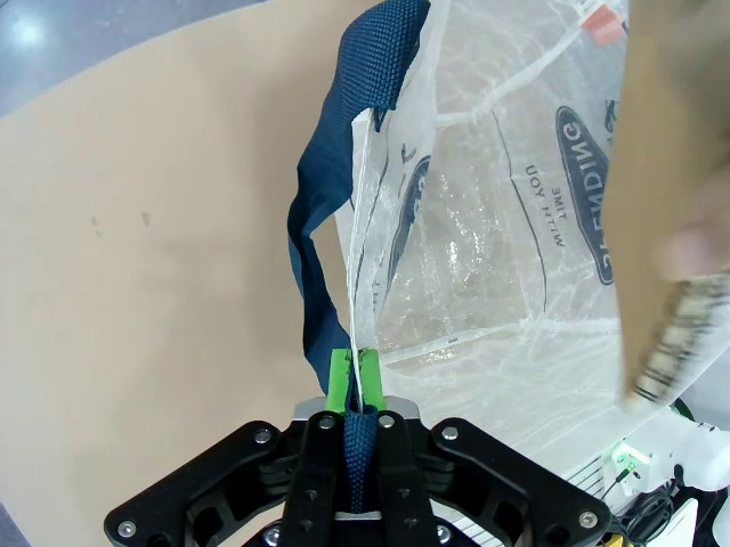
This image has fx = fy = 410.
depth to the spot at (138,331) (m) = 0.33
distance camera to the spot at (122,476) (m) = 0.33
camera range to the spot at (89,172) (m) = 0.31
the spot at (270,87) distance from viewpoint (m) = 0.34
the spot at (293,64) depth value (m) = 0.34
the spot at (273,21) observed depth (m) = 0.33
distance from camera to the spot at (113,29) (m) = 0.29
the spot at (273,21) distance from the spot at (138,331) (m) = 0.32
